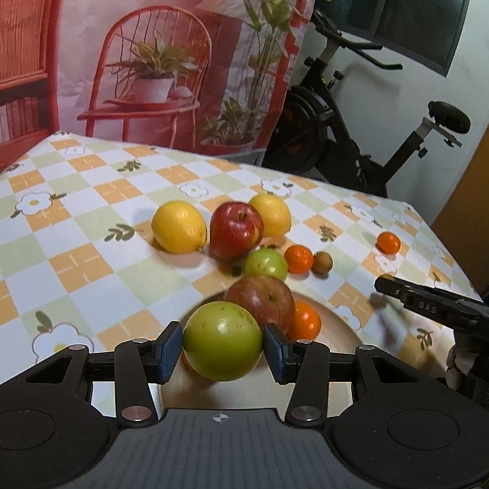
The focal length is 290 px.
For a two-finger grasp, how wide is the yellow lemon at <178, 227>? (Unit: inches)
Roughly 2.2 inches.
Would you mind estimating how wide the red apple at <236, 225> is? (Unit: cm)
Roughly 5.7 centimeters.
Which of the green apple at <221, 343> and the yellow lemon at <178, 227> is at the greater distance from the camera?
The yellow lemon.
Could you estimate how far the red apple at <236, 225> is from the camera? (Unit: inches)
Roughly 11.7 inches.
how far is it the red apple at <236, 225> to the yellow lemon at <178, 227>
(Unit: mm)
Roughly 60 millimeters.
